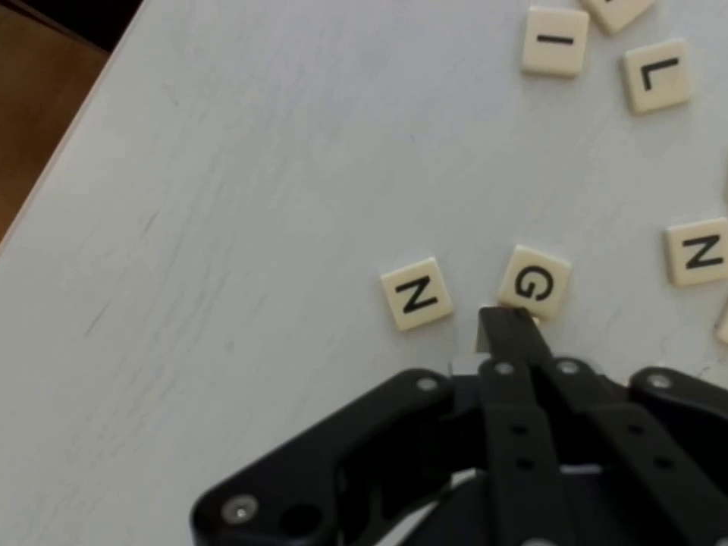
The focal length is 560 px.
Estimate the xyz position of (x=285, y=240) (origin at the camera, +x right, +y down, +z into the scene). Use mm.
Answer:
(-25, -11, 180)

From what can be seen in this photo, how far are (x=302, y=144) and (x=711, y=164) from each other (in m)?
0.128

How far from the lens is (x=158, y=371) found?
0.188m

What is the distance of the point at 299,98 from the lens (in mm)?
177

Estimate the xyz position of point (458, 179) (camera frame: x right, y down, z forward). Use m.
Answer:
(0.030, -0.029, 0.173)

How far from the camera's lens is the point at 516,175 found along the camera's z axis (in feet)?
0.561

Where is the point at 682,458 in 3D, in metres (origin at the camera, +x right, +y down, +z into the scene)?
(0.052, 0.030, 0.086)

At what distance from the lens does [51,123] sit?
2.789 feet

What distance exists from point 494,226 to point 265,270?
7.4 centimetres

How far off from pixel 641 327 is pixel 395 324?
0.257 feet

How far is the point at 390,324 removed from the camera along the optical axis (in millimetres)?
179

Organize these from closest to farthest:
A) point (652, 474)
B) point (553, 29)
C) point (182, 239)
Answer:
point (652, 474)
point (553, 29)
point (182, 239)

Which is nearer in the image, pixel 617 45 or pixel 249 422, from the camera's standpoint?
pixel 617 45

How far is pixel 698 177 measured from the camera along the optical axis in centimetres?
16.5

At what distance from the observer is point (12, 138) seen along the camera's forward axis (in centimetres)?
85.7

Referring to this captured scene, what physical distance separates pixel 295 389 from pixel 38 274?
9.2 cm

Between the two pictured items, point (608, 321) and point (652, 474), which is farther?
point (608, 321)

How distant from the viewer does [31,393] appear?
0.635ft

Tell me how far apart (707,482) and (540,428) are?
0.087 feet

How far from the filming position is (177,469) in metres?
0.190

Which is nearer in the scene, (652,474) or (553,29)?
(652,474)

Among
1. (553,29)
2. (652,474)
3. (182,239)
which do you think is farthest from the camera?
(182,239)

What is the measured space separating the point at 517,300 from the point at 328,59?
9.6cm
